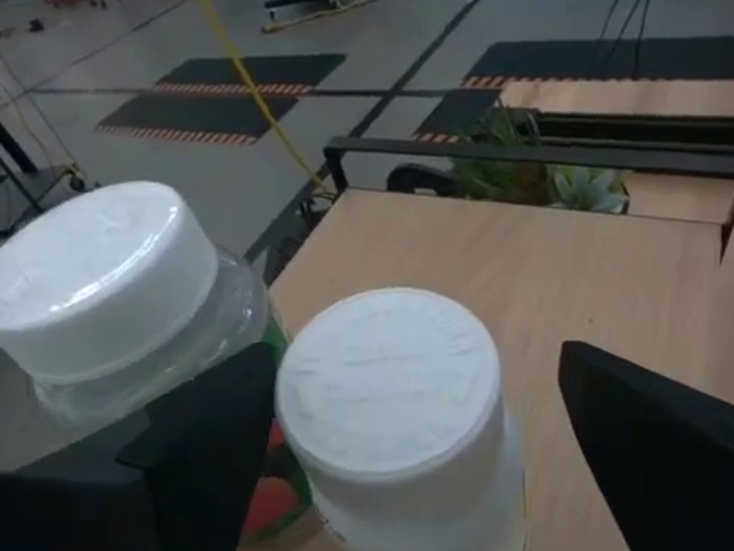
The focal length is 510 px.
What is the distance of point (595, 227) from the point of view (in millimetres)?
235

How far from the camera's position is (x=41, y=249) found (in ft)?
0.38

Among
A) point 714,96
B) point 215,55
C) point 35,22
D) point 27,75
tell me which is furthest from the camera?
point 35,22

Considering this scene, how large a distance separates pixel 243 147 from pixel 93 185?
875mm

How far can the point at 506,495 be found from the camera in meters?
0.10

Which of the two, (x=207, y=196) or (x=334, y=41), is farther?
(x=334, y=41)

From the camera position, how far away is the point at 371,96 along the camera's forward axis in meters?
2.69

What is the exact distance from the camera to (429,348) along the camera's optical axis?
91 millimetres

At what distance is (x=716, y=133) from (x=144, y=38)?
498.2cm

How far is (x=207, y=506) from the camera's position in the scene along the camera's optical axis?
0.244 ft

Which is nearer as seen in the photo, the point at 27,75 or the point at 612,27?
the point at 612,27

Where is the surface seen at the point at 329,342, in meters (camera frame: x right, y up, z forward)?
(-0.007, -0.013, 0.097)

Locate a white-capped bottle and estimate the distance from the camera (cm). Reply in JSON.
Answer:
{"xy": [393, 390], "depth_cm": 8.7}

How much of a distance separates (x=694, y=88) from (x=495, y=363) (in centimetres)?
60.6

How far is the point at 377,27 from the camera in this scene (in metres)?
3.41

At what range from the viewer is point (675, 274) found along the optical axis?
0.21 m

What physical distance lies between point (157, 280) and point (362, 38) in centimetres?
358.0

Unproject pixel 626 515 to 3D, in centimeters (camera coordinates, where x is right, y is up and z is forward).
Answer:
(4.3, -4.0, 8.3)
